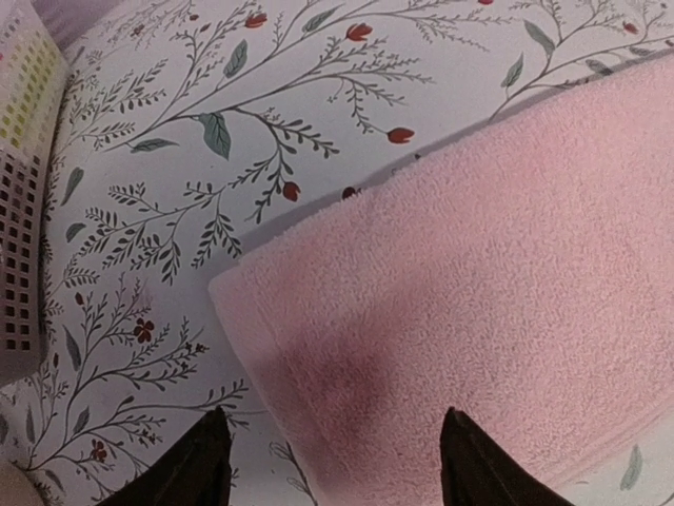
Which horizontal direction does the basket at (28, 150) take toward the pink towel at (495, 284) in this image, right or left? right
Which direction in the image, down or up, should the basket at (28, 150) be moved toward the pink towel at (495, 284)? down
